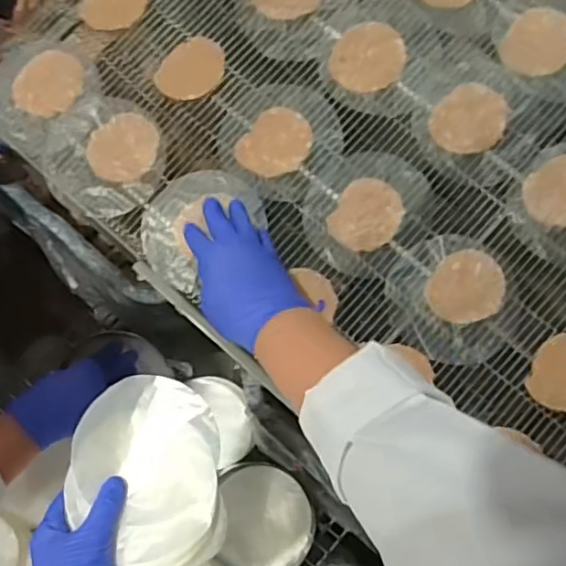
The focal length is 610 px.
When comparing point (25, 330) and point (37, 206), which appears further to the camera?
point (25, 330)

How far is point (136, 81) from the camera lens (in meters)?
0.64

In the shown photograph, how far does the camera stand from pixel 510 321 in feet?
1.95

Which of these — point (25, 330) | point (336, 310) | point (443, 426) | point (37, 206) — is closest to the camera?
point (443, 426)

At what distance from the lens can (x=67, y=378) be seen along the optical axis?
65.8cm

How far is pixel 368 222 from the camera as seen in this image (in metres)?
0.61

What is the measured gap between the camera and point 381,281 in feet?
1.97

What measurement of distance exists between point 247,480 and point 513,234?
395 millimetres

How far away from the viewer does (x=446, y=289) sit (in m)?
0.60

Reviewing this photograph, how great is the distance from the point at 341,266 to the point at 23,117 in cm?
35.5

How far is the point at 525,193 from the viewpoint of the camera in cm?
63.5

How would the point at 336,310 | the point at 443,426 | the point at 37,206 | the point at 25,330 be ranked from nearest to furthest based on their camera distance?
1. the point at 443,426
2. the point at 336,310
3. the point at 37,206
4. the point at 25,330

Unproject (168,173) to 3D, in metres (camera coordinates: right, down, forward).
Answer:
(-0.115, -0.106, 0.621)

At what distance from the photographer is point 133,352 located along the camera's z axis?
0.78m

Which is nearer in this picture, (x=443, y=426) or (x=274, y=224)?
(x=443, y=426)

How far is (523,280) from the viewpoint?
606mm

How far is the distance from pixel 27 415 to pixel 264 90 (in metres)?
0.42

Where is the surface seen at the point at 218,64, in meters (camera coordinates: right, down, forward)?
(-0.068, -0.216, 0.659)

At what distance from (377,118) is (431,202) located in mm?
102

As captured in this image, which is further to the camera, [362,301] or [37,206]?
[37,206]

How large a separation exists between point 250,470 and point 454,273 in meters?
0.33

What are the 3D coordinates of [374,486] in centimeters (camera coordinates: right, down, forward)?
(5.7, 12.8, 37.7)

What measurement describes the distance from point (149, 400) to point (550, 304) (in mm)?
377
